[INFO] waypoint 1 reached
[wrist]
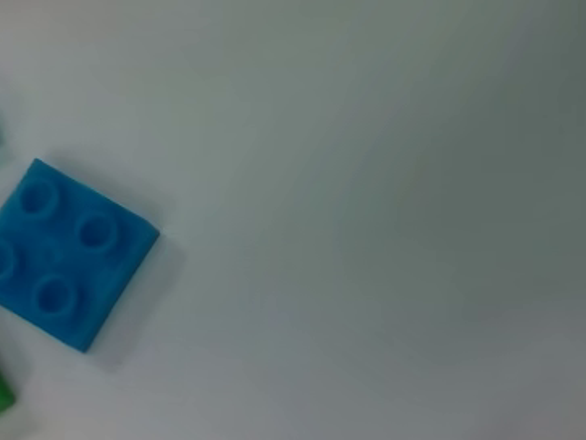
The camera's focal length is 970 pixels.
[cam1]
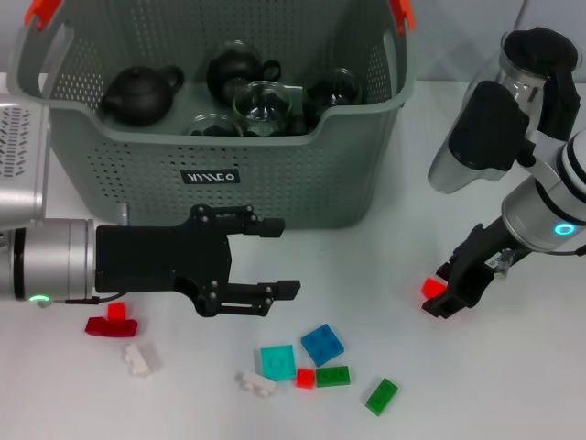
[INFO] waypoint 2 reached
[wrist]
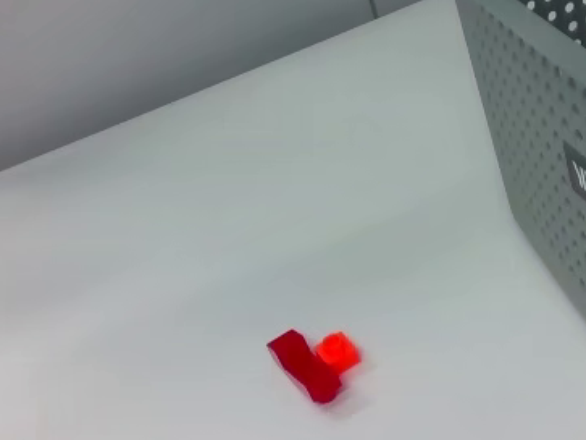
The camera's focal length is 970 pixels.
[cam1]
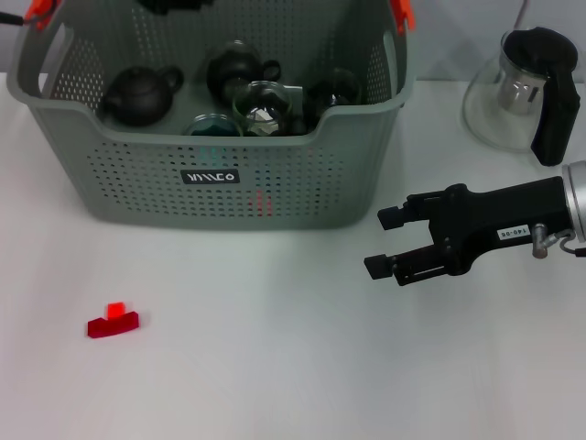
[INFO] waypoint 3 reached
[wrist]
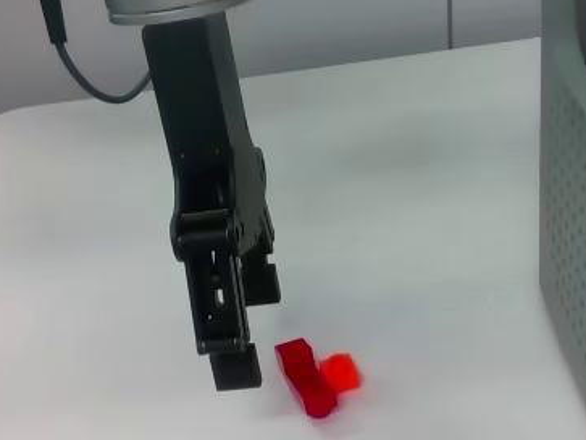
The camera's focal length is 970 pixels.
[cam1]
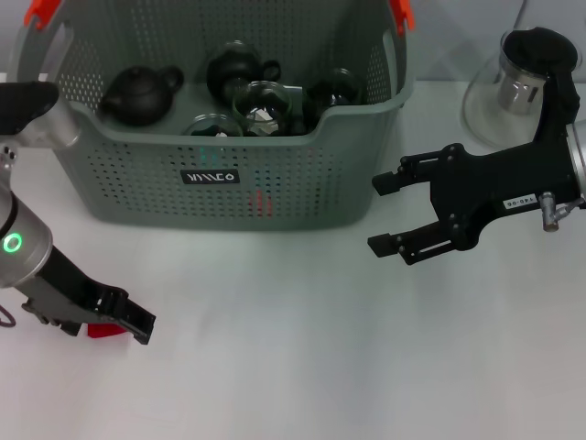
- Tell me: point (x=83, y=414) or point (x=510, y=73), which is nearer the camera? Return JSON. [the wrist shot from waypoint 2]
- {"answer": "point (x=510, y=73)"}
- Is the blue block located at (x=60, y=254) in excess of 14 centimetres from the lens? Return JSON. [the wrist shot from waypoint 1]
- {"answer": true}
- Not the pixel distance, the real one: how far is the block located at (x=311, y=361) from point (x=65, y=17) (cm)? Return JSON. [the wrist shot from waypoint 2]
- {"answer_cm": 41.2}
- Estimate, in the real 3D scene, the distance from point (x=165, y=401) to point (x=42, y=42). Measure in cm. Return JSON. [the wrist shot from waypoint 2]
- {"answer_cm": 37.6}
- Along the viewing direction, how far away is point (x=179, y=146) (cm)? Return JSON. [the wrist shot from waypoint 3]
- {"answer_cm": 37.2}
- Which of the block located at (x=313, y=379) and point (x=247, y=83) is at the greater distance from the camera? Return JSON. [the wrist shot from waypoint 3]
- {"answer": "point (x=247, y=83)"}
